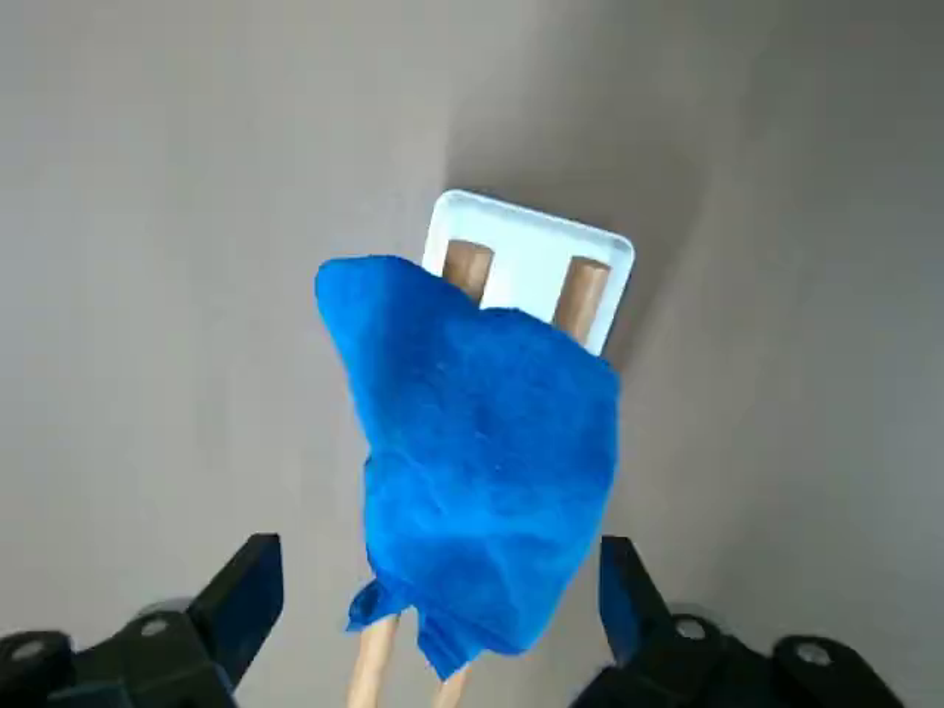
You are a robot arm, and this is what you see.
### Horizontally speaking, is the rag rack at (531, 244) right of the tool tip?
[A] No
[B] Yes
[B]

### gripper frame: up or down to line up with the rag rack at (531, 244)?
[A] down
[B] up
[B]

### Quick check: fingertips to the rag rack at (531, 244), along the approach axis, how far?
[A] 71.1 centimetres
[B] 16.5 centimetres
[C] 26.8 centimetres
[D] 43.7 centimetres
[B]

